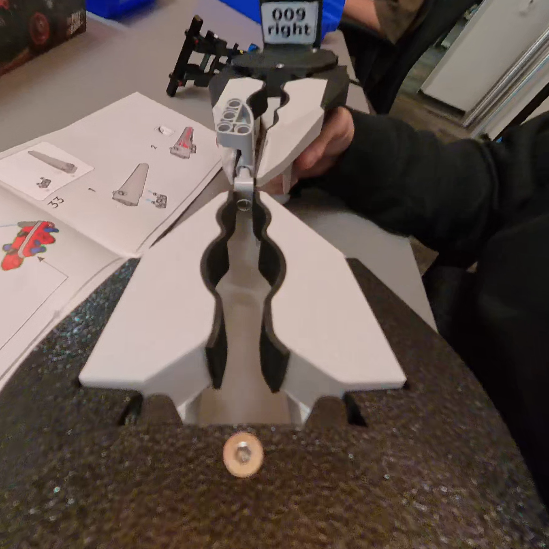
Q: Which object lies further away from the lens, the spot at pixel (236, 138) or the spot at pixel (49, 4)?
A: The spot at pixel (49, 4)
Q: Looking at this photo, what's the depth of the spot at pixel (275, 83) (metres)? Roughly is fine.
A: 0.21m
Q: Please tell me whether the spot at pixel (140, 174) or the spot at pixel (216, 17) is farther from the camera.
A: The spot at pixel (216, 17)
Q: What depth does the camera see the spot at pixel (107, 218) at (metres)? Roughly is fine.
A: 0.21m
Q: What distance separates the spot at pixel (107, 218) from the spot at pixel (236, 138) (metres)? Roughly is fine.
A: 0.13m
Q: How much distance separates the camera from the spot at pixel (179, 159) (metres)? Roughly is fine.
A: 0.28m
